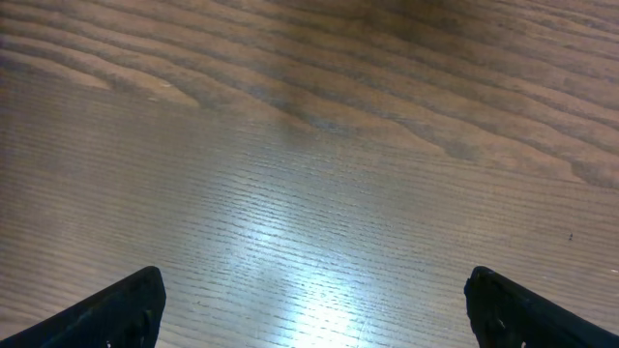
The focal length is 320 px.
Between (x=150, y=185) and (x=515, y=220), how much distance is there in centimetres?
24.7

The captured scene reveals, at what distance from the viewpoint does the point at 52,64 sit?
204mm

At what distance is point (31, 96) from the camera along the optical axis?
8.20 inches

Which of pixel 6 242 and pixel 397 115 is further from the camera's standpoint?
pixel 6 242

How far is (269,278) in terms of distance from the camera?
0.728ft

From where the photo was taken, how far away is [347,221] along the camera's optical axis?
8.35 inches

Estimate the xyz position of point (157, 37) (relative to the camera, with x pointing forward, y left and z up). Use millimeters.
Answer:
(198, 99, 88)

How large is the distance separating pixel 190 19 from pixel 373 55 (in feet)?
0.384

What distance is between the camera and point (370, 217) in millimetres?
211

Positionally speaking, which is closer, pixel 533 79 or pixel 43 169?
pixel 533 79

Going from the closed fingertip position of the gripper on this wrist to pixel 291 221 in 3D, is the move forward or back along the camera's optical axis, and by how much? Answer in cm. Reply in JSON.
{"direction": "forward", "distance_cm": 11.9}

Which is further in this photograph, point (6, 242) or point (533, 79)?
point (6, 242)

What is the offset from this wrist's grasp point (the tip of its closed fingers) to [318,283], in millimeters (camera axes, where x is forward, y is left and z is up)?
(125, -6, -43)

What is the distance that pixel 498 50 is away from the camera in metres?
0.189

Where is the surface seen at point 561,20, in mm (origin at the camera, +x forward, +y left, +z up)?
(185, -148, 92)

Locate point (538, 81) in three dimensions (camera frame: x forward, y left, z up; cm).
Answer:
(19.1, -13.9, 5.8)

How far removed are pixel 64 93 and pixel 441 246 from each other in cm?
27.3

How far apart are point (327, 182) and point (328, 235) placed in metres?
0.037

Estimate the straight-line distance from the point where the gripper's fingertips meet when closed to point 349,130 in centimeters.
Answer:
12.6

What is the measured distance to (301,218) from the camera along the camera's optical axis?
8.40 inches

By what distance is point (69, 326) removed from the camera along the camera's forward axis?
0.061 m

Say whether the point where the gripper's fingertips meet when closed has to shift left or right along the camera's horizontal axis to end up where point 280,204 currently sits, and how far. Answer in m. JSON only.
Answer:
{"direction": "left", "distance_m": 0.020}

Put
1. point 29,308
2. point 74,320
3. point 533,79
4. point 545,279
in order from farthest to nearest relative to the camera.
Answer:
point 29,308, point 545,279, point 533,79, point 74,320

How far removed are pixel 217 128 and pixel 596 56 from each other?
0.779 feet

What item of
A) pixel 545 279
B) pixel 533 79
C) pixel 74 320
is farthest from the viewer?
pixel 545 279

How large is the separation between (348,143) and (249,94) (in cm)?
7.1

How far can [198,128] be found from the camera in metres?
0.206
